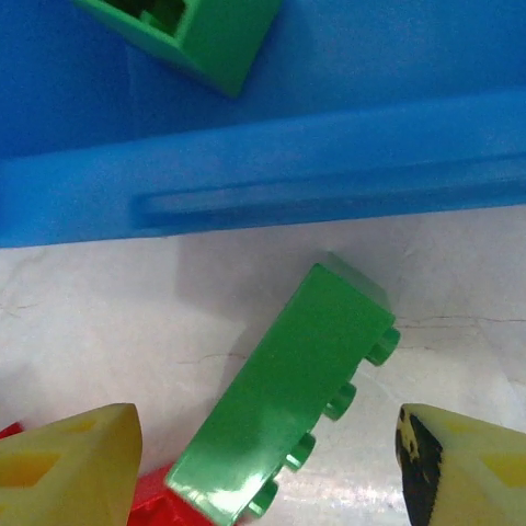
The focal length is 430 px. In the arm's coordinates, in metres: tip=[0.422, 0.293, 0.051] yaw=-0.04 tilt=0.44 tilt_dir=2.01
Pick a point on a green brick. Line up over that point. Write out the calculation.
Green brick: pixel (288, 416)
Spot straight below the gripper: (268, 426)
Gap right in the picture ≈ 0.005 m
Gap up in the picture ≈ 0.003 m
Picture right, in the arm's axes = (cos(yaw), sin(yaw)) = (cos(-0.04), sin(-0.04)) = (0.999, -0.040)
Picture up, in the arm's axes = (-sin(yaw), cos(yaw)) = (0.040, 0.999)
Move = gap right × picture right + gap up × picture up = 0.005 × (0.999, -0.040) + 0.003 × (0.040, 0.999) = (0.005, 0.003) m
Target = tip + move = (0.422, 0.293) + (0.005, 0.003) = (0.427, 0.296) m
Distance to move = √(0.005² + 0.003²) = 0.006 m
Lined up to begin with (within 0.02 m)? 0.006 < 0.02, so yes
